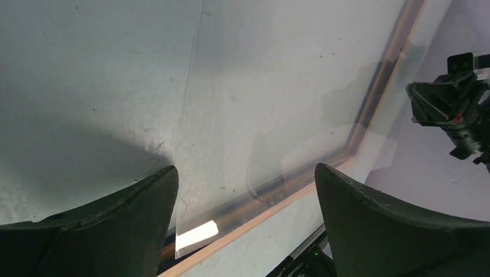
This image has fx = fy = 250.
What's the fingertip-to-target distance if the target is the wooden rail at pixel (277, 208)? -> It measures 11.7 centimeters.
